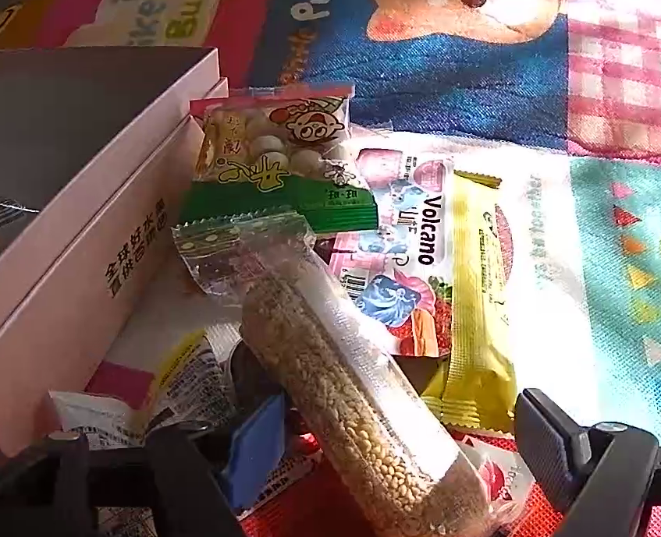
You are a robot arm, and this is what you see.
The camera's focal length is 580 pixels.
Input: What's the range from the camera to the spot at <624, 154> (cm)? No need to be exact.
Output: I'd say 31 centimetres.
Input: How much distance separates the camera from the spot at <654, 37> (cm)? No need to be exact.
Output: Roughly 33 centimetres from the viewpoint.
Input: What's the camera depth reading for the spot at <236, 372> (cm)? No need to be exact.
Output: I'd say 18 centimetres.
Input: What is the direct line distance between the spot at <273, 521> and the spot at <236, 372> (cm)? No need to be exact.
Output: About 5 centimetres.
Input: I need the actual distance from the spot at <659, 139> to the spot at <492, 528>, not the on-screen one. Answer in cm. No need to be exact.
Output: Estimated: 27 centimetres.
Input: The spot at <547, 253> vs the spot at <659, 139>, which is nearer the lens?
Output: The spot at <547, 253> is in front.
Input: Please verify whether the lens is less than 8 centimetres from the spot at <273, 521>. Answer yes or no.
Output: No.
